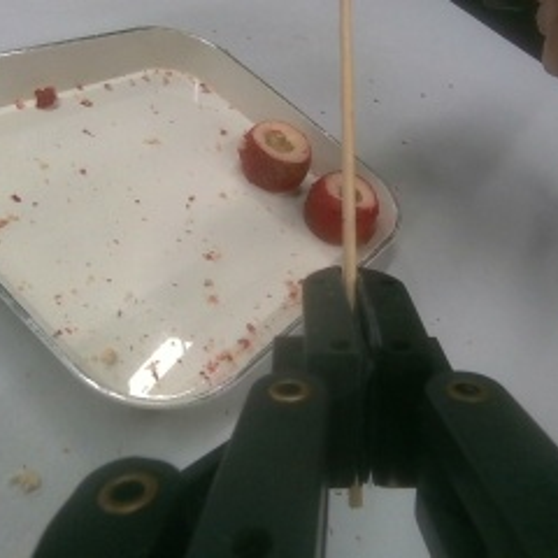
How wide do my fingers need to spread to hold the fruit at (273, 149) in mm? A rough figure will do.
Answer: The width of the fruit at (273, 149) is 29 mm.
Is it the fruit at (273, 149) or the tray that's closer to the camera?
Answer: Of the fruit at (273, 149) and the tray, the shallower in depth is the tray.
